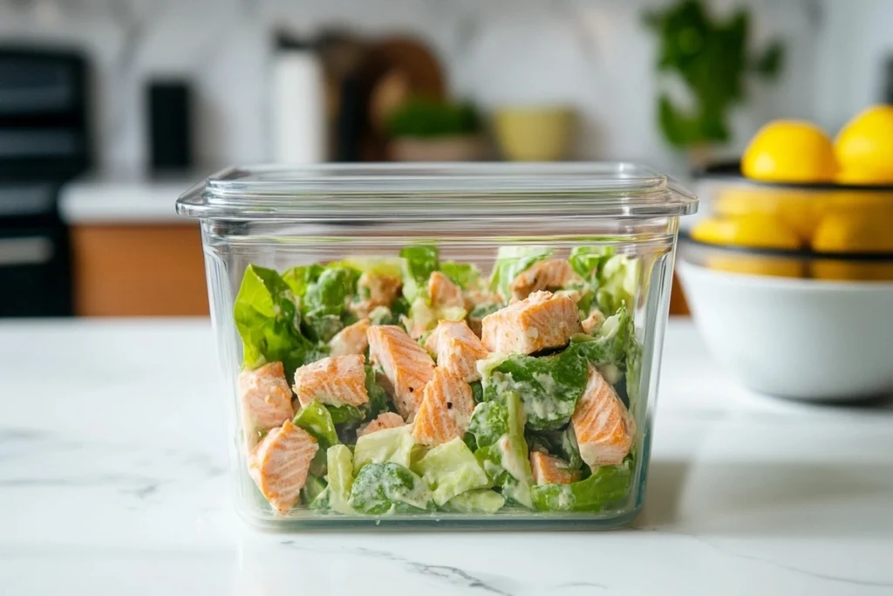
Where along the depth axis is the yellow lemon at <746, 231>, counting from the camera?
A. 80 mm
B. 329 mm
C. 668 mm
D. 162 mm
C.
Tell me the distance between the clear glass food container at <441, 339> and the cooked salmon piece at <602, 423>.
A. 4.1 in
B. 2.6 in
B.
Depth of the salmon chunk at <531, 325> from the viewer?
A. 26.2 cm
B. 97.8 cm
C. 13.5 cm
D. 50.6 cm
D.
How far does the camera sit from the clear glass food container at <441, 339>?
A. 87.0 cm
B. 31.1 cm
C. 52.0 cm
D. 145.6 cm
C.
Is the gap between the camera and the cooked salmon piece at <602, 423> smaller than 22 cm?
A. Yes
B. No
B.
